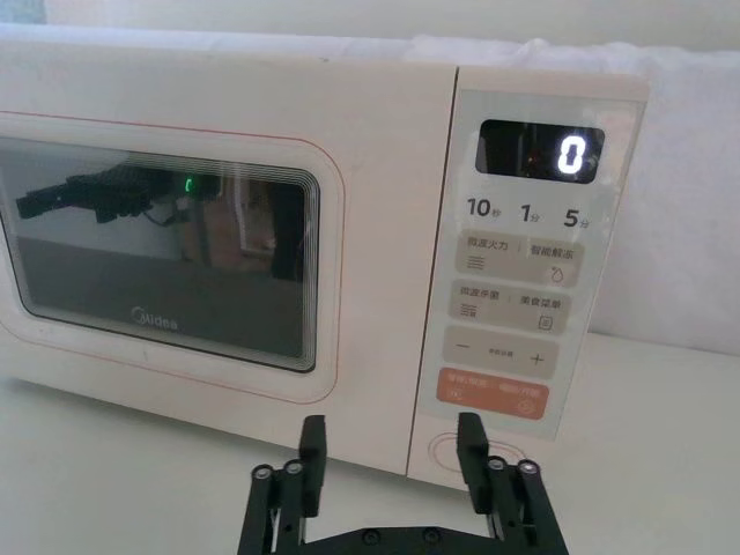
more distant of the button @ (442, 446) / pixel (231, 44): pixel (231, 44)
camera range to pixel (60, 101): 25 centimeters
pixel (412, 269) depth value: 24 centimeters
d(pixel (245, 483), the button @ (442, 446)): 13 centimeters
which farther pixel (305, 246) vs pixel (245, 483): pixel (245, 483)
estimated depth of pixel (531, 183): 21 centimeters
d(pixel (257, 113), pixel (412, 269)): 11 centimeters
